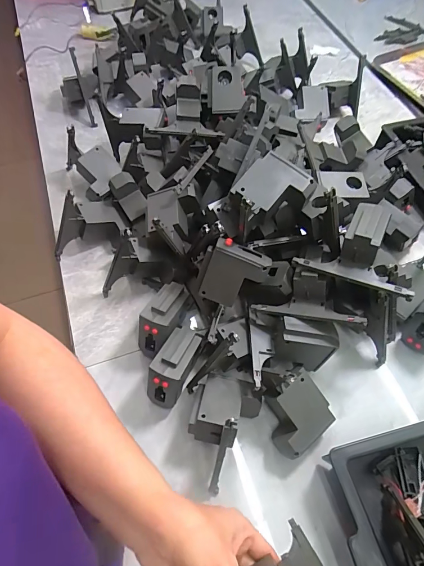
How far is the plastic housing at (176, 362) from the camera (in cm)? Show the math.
Edges: (189, 328), (153, 403)
True size: about 10.9 cm
Size in the image = sqrt((189 - 153)^2 + (403 - 328)^2) = 83 px
Focal length: about 350 px
Depth = focal length * true size / size in the image = 350 * 10.9 / 83 = 46.0 cm
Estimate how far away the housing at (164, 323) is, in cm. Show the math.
Edges: (186, 289), (139, 347)
True size: about 10.5 cm
Size in the image = sqrt((186 - 139)^2 + (347 - 289)^2) = 75 px
Depth = focal length * true size / size in the image = 350 * 10.5 / 75 = 49.0 cm
